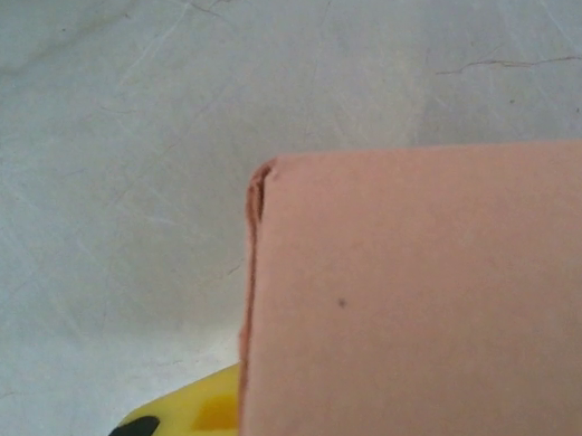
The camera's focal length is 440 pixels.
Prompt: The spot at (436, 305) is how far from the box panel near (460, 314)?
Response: 0.3 centimeters.

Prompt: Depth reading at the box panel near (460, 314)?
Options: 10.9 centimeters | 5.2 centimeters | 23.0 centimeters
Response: 5.2 centimeters

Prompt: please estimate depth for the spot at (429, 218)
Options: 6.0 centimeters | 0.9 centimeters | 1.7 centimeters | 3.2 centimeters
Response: 6.0 centimeters

